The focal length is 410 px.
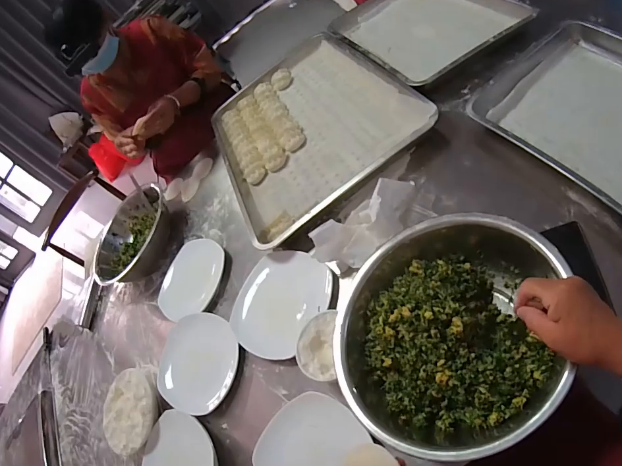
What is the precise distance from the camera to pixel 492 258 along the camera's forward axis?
1.608 feet

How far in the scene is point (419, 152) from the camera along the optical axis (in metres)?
0.669

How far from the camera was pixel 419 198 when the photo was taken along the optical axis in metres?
0.620

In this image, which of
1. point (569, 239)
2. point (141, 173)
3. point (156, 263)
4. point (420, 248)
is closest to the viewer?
point (569, 239)

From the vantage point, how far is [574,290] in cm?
28.4

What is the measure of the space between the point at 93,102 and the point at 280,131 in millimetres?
616

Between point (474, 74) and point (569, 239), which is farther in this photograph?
point (474, 74)

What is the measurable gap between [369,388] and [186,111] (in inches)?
35.92

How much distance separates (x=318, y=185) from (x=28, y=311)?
290.5 cm

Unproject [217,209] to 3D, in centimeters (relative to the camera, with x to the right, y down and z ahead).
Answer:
(-20.9, -5.3, 89.0)

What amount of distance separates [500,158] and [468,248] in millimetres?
174

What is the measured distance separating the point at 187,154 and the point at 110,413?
688mm

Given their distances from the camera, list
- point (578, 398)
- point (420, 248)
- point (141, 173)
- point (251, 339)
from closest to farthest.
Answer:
1. point (578, 398)
2. point (420, 248)
3. point (251, 339)
4. point (141, 173)

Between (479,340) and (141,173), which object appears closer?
(479,340)

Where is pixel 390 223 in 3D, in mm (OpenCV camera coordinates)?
(119, -15, 606)

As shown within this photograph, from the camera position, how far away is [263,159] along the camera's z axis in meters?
0.851

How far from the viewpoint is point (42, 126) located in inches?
113.42

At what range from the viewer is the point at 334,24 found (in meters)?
0.987

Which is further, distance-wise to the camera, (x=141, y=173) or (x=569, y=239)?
(x=141, y=173)

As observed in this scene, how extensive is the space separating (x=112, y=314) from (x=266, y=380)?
0.555 m

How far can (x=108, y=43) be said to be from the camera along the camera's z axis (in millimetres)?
859

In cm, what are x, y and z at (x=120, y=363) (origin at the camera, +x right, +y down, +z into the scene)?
(-44.3, 28.6, 82.0)

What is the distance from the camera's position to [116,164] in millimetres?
2719
